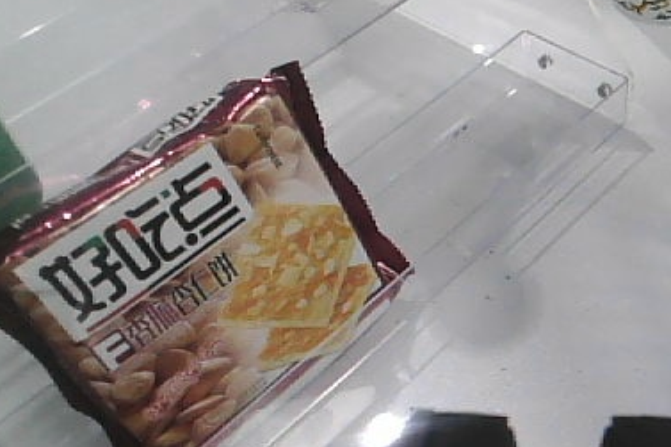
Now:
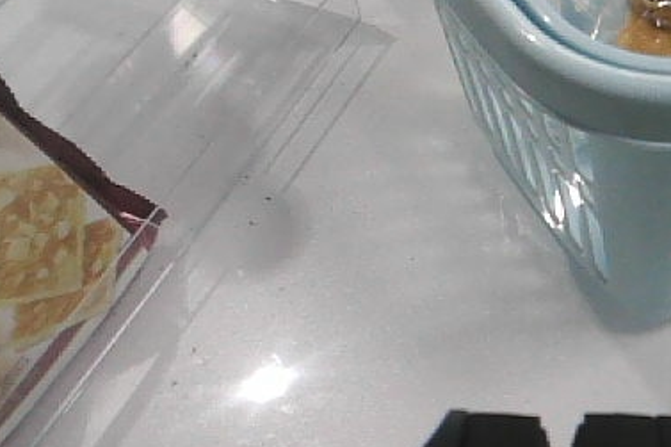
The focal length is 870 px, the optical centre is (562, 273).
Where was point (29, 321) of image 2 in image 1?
[277, 345]
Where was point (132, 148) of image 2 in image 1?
[391, 201]
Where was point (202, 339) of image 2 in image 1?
[419, 399]
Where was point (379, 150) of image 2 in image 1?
[620, 253]
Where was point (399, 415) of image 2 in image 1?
out of view
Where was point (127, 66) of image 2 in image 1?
[401, 125]
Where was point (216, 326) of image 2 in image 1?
[434, 390]
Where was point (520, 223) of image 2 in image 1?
out of view
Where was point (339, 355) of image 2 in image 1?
out of view
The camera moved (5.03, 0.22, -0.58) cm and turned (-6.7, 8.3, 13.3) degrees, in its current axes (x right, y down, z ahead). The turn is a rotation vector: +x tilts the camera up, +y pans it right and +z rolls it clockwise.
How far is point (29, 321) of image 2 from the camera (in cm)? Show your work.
In image 1: (277, 345)
Lens distortion: small
With the camera's turn undone = (277, 345) rotated by (6.7, -8.3, -13.3) degrees = (147, 327)
Parallax in x = 147 − 29 = 118 px
Pixels from centre = 147 − 562 = -415 px
Depth = (focal length × move right − pixels from centre × move ahead) / parallax = (870 × 5.03 − (-415) × (-0.58)) / 118 = (4376.1 − 240.7) / 118 = 4135.4 / 118 = 35.0 cm
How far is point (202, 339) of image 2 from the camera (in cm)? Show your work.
In image 1: (419, 399)
Lens distortion: small
With the camera's turn undone = (419, 399) rotated by (6.7, -8.3, -13.3) degrees = (311, 344)
Parallax in x = 311 − 202 = 109 px
Pixels from centre = 311 − 562 = -251 px
Depth = (focal length × move right − pixels from centre × move ahead) / parallax = (870 × 5.03 − (-251) × (-0.58)) / 109 = (4376.1 − 145.58) / 109 = 4230.52 / 109 = 38.8 cm
